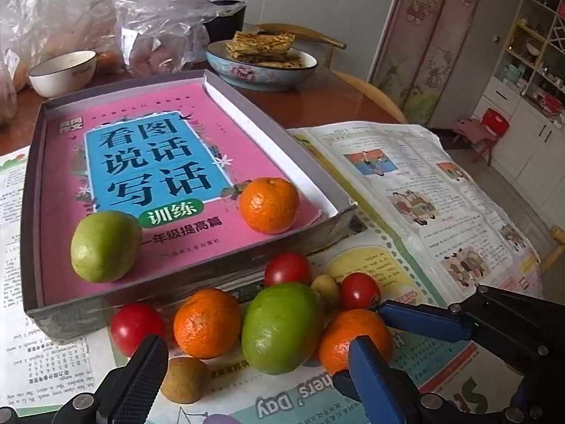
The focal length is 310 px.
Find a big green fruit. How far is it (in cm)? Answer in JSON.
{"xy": [282, 328], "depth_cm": 14.8}
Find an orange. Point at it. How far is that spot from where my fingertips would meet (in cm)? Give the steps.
Where the fingertips would meet: at (260, 338), depth ~ 13.1 cm
Orange: at (269, 205), depth ~ 19.9 cm
Forward = object depth - fingertip depth = 19.9 - 13.1 = 6.8 cm
Right of the fingertips ~ 0.5 cm
Down from the fingertips ~ -6.9 cm
Total distance = sqrt(forward**2 + right**2 + down**2) = sqrt(6.8**2 + 0.5**2 + (-6.9)**2) = 9.7 cm
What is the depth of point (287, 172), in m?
0.273
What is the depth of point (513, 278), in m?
0.259
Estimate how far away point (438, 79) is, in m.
1.676
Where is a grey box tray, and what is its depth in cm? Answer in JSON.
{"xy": [33, 226], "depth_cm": 18.2}
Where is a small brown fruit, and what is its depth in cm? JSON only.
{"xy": [185, 378], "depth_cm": 14.1}
